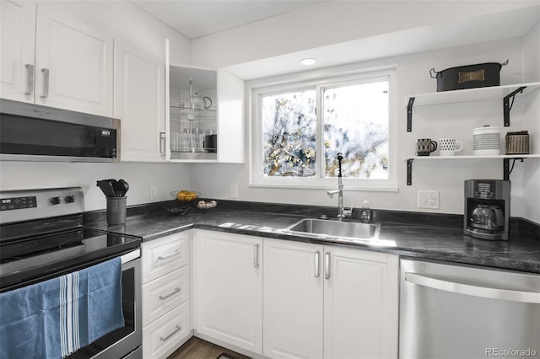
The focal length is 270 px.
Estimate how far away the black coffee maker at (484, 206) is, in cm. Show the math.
Edges: (487, 179), (487, 239)
True size: about 33.6 cm
Apparent size = 239 - 179 = 60 px
Depth = focal length * true size / apparent size = 270 * 33.6 / 60 = 151.2 cm
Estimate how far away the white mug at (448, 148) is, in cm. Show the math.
Edges: (437, 147), (463, 147)
True size: about 15.7 cm
Apparent size = 463 - 437 = 26 px
Depth = focal length * true size / apparent size = 270 * 15.7 / 26 = 163.0 cm
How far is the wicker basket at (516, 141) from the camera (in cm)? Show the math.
Edges: (505, 142), (529, 142)
True size: about 13.9 cm
Apparent size = 529 - 505 = 24 px
Depth = focal length * true size / apparent size = 270 * 13.9 / 24 = 156.4 cm
